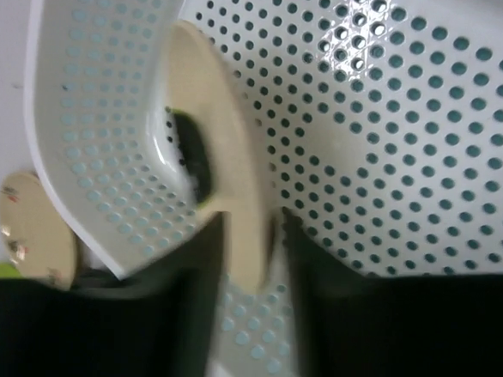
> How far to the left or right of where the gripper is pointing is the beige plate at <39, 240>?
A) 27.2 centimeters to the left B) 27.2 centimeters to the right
A
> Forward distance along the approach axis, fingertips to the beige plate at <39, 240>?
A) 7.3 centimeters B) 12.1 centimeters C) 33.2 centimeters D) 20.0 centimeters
B
